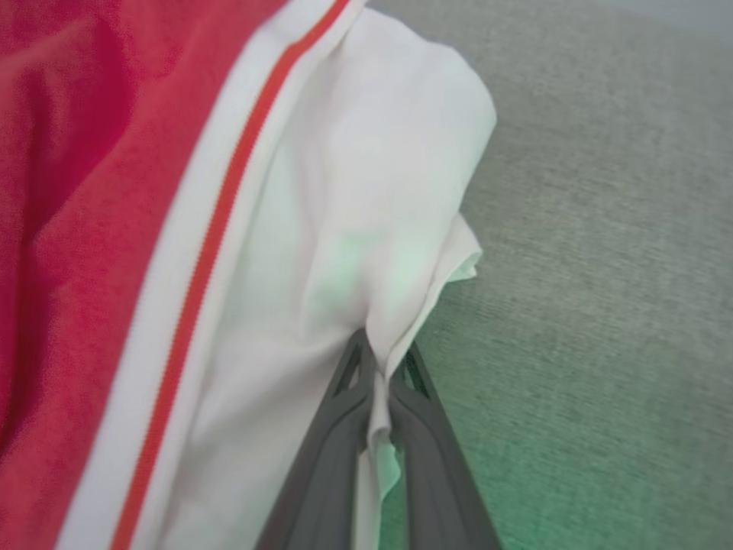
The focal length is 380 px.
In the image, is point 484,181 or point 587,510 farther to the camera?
point 484,181

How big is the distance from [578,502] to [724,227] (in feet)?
0.37

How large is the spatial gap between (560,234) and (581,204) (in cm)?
1.6

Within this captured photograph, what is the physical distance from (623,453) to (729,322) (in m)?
0.06

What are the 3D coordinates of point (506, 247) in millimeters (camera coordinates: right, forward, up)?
(48, 129, 9)

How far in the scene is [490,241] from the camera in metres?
0.13

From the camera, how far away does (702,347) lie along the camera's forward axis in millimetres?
120

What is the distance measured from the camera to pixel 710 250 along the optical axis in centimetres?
13.0

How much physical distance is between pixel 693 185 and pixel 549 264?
0.07m

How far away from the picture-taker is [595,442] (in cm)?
11.3

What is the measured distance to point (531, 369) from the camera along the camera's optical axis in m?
0.12

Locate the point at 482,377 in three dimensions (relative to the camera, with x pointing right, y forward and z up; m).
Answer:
(0.037, 0.119, -0.033)

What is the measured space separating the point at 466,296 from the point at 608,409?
0.06 metres

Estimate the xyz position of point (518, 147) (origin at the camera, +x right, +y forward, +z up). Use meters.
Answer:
(0.058, 0.140, 0.048)

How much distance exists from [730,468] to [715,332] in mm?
44

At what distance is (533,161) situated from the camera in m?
0.14

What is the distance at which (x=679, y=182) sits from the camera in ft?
0.45

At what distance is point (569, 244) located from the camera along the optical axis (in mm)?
129

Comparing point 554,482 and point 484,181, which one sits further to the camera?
point 484,181

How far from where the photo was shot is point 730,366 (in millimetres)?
119
